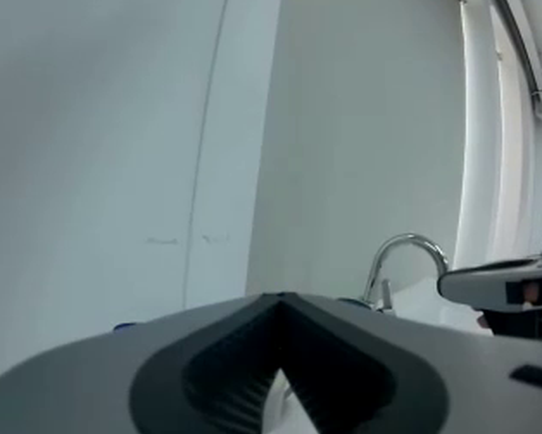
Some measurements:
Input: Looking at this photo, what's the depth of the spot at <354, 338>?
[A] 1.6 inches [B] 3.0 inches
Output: [B] 3.0 inches
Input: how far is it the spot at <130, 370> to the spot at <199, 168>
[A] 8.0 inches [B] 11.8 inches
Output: [B] 11.8 inches
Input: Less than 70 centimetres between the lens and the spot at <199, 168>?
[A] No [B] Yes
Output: [B] Yes
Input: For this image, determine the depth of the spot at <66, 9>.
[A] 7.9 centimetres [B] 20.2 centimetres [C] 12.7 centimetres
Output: [B] 20.2 centimetres
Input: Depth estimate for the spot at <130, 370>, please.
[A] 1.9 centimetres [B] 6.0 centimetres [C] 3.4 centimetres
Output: [B] 6.0 centimetres
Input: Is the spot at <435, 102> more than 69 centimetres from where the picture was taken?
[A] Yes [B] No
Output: [A] Yes
